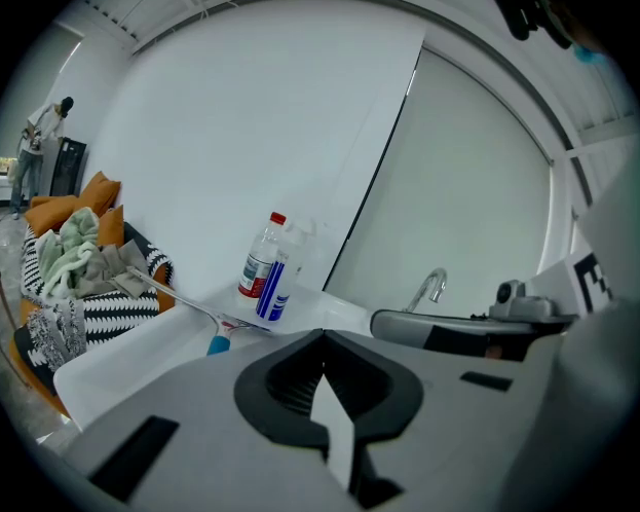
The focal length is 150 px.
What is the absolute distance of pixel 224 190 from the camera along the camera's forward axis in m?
0.483

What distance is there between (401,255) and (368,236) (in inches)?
6.82

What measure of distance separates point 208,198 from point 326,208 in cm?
44.7

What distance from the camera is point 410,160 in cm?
57.9

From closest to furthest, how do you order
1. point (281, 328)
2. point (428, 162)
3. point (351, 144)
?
point (281, 328), point (351, 144), point (428, 162)

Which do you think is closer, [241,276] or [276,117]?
[241,276]

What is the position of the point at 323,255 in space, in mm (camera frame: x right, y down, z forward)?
(9, -2, 479)

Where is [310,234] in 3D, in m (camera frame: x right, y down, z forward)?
(-0.017, -0.039, 0.285)

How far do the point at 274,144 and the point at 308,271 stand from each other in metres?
0.448

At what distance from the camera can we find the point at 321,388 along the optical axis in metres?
0.207

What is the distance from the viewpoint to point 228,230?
50.0cm

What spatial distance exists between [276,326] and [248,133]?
64.2 centimetres

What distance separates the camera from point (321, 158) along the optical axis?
1.453 feet

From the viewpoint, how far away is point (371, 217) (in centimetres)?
62.9

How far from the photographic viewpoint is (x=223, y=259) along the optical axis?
1.698 ft

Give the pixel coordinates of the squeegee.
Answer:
(219, 345)

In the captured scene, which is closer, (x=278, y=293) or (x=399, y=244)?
(x=278, y=293)

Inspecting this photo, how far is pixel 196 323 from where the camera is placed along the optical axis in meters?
0.219
